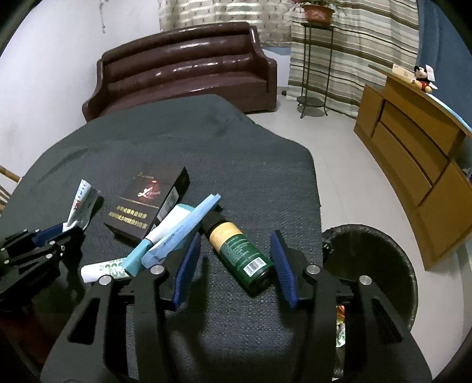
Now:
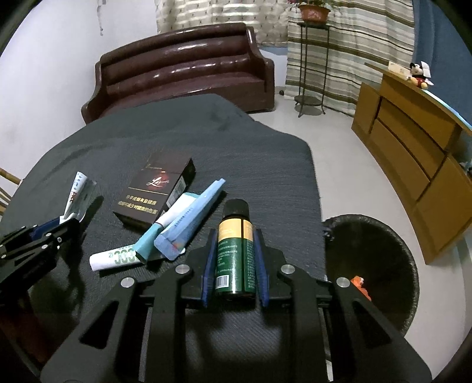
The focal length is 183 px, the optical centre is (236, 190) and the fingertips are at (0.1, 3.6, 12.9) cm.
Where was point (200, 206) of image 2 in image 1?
[191, 225]
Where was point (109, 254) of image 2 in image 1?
[100, 267]
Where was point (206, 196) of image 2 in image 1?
[198, 214]
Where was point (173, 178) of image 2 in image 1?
[164, 189]
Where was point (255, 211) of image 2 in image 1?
[251, 226]
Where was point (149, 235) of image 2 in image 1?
[137, 252]
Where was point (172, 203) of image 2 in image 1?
[163, 216]
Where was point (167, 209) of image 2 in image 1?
[158, 223]
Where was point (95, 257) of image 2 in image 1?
[86, 269]
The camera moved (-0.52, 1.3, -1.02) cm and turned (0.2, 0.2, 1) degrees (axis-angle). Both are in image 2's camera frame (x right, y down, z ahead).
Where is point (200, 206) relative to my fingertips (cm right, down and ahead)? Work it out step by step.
Match in image 1: (191, 225)
Lens distortion: too large to triangulate
Depth by eye ≈ 14.8 cm
Right of the camera = (x - centre x) · depth / focal length = (200 - 236) · 14.8 / 183 = -2.9 cm
Down from the camera = (y - centre y) · depth / focal length = (206 - 190) · 14.8 / 183 = 1.3 cm
From the fingertips = (right, down, depth) - fingertips = (-2.9, 1.3, 14.8) - (0.1, 3.6, 12.9) = (-3.0, -2.3, 1.9) cm
Between the fingers? no
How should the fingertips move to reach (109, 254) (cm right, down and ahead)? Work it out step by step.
Match in image 1: (100, 267)
Lens distortion: too large to triangulate
Depth by eye ≈ 12.0 cm
Right of the camera ≈ -10.9 cm
Down from the camera ≈ 5.4 cm
From the fingertips = (right, down, depth) - fingertips = (-10.9, 5.4, 12.0) - (0.1, 3.6, 12.9) = (-11.0, 1.8, -0.9) cm
Between the fingers? no
